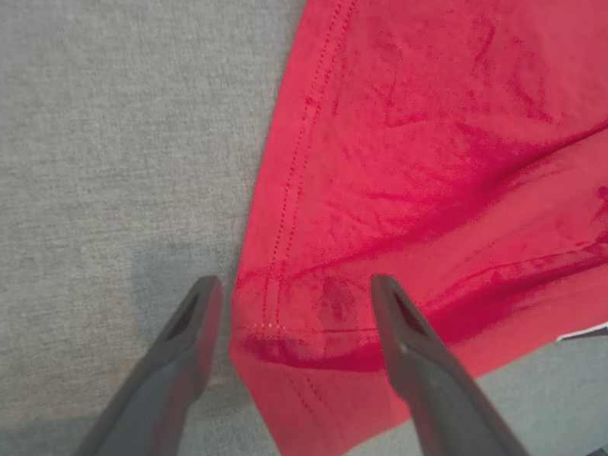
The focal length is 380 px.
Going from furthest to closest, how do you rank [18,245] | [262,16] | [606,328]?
[606,328]
[262,16]
[18,245]

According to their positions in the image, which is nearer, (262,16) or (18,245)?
(18,245)

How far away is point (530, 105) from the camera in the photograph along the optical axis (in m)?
0.161

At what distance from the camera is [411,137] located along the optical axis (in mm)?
157

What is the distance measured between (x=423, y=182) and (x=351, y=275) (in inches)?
1.95

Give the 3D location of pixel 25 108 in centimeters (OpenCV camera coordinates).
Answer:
(-9.2, -3.9, 12.4)

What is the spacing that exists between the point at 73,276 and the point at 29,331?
0.022 meters

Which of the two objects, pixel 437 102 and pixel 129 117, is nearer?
pixel 129 117

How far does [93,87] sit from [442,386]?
0.455ft

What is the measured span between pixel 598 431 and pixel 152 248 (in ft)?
0.860

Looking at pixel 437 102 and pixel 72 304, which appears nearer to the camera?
pixel 72 304

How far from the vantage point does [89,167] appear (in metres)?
0.128

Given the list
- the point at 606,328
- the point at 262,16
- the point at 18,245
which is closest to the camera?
the point at 18,245

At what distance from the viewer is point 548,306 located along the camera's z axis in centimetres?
17.0

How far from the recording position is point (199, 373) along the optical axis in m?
0.085

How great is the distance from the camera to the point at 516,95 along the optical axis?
16.0cm

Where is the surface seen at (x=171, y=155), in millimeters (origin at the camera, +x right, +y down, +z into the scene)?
(-47, -26, 136)

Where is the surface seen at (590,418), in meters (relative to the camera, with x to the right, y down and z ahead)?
(0.164, 0.109, 0.210)

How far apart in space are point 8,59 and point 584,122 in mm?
226

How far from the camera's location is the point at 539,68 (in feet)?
0.514

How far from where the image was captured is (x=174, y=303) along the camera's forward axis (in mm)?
135

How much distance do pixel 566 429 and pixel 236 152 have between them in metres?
0.228

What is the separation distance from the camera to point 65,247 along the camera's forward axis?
12.5 cm
